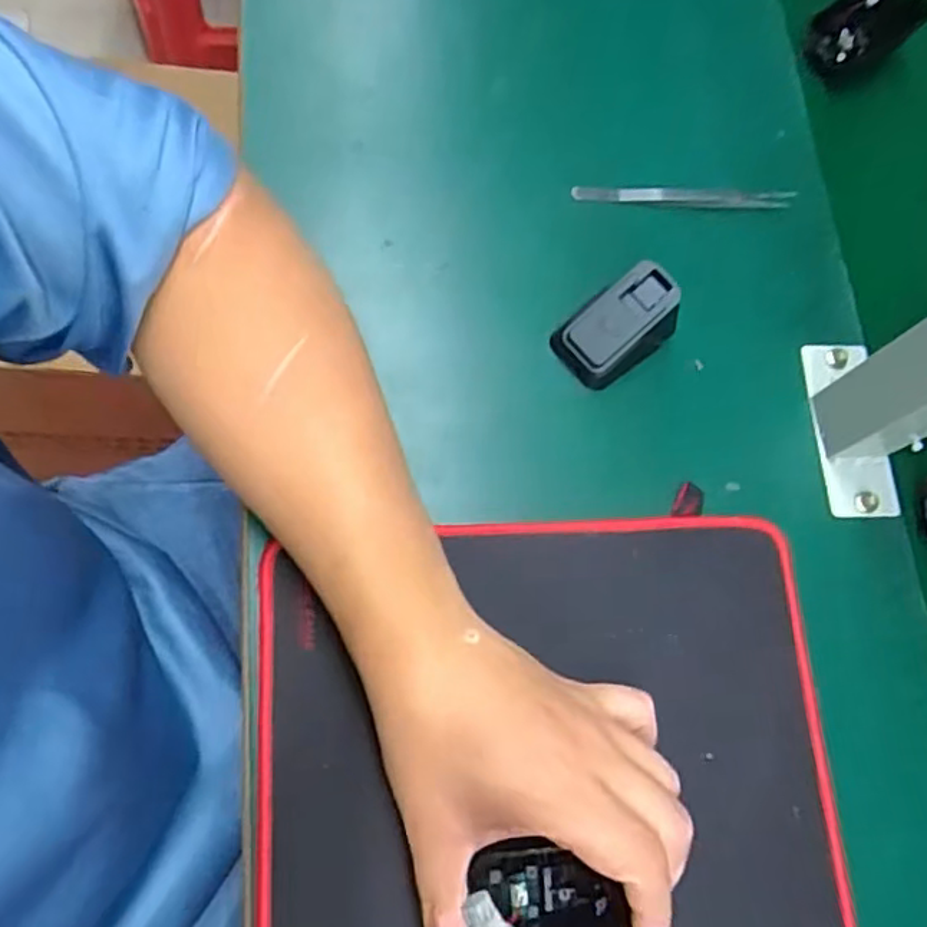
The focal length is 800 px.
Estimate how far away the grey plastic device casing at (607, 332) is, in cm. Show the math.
Opposite edges: (567, 368), (676, 282)
Physical size parallel to the image plane ≈ 7.5 cm
Size in the image = √((676 - 567)² + (368 - 282)²) = 139 px
Depth = focal length × physical size / size in the image = 800 × 7.5 / 139 = 43.2 cm
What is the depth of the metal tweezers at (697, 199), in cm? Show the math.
Opposite edges: (570, 195), (791, 202)
Physical size parallel to the image plane ≈ 13.2 cm
Size in the image = √((791 - 570)² + (202 - 195)²) = 221 px
Depth = focal length × physical size / size in the image = 800 × 13.2 / 221 = 47.8 cm
